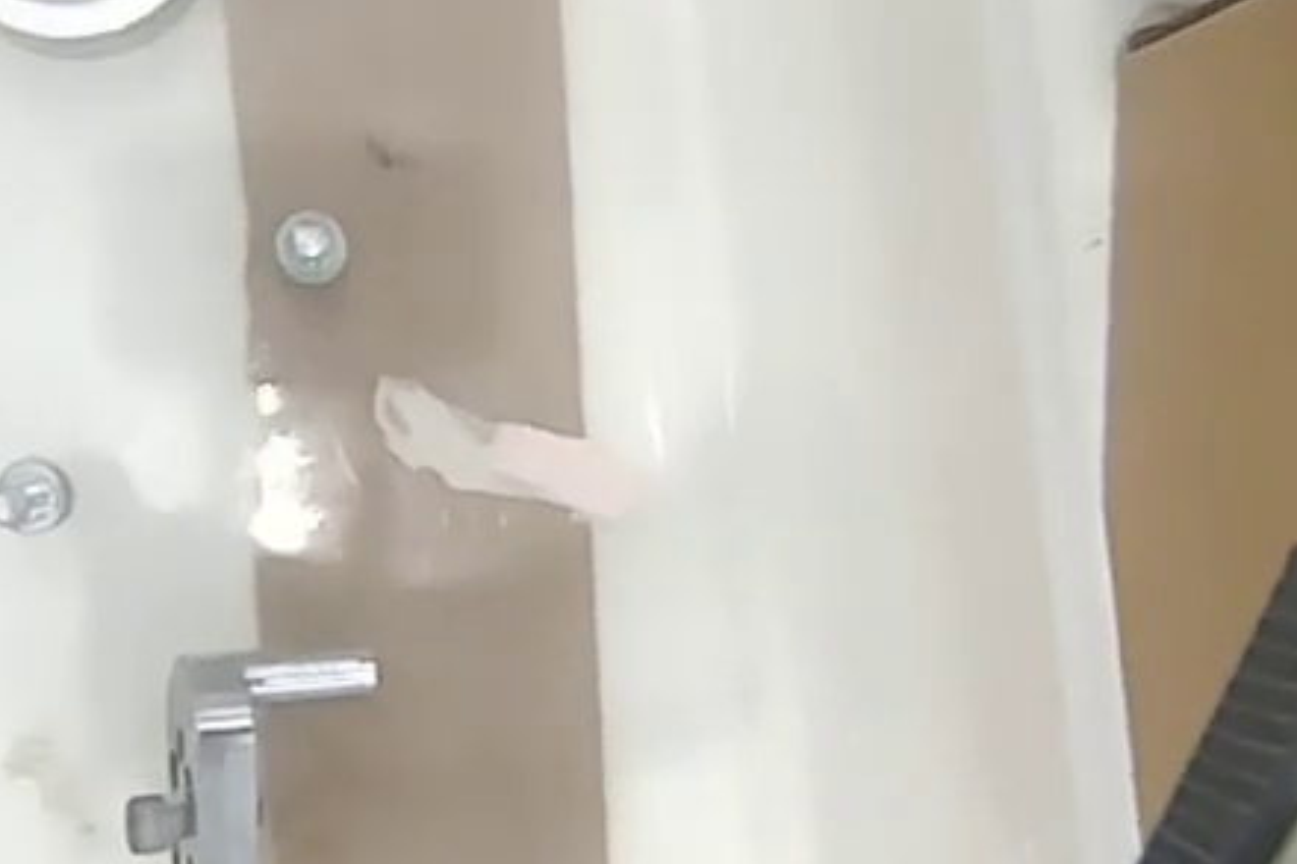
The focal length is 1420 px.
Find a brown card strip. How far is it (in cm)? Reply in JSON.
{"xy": [417, 25], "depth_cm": 24.7}
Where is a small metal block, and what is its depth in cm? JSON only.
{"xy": [219, 827], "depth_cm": 25.2}
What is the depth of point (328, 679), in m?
0.255
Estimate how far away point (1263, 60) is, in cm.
22.0
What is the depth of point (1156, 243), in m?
0.250
